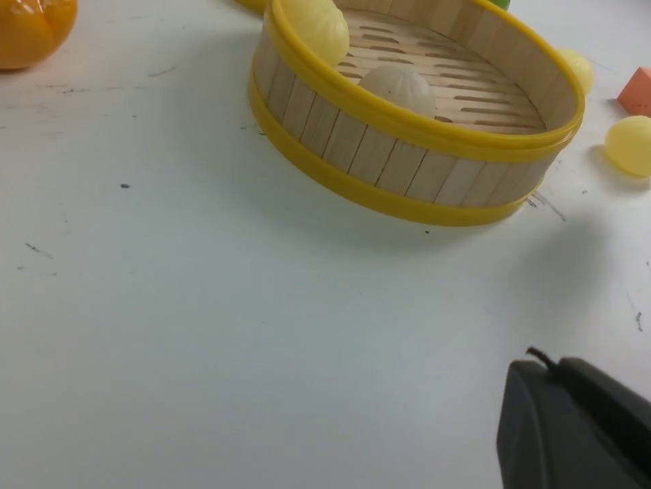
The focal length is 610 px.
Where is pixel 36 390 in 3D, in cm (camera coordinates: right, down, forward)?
(-11.3, 5.7, 23.7)

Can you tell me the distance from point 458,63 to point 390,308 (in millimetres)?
254

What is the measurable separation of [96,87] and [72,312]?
172 millimetres

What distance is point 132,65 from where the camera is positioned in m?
0.406

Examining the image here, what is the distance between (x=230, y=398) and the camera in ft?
0.852

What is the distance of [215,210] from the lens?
0.335 m

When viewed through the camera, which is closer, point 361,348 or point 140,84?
point 361,348

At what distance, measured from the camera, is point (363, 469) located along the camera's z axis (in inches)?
10.06

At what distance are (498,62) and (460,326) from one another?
26.5cm

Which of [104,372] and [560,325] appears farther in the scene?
[560,325]

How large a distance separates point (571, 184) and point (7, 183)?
1.253ft

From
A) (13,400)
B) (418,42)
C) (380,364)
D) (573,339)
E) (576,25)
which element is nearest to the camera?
(13,400)

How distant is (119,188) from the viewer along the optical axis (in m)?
0.325

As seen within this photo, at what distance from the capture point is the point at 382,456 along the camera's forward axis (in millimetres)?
262

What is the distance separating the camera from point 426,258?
1.183 ft

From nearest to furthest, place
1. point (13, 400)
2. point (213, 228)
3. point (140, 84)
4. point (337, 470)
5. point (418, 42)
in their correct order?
point (13, 400) < point (337, 470) < point (213, 228) < point (140, 84) < point (418, 42)

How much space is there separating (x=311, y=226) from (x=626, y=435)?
0.266 metres

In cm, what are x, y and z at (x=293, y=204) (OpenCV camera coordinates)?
(-1.9, -2.4, 35.9)

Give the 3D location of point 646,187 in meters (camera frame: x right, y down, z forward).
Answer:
(0.257, -0.046, 0.501)

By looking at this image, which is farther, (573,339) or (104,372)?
(573,339)

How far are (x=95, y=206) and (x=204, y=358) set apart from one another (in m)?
0.104

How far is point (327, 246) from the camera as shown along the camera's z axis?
34.3 centimetres

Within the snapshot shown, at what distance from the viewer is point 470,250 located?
1.240 ft
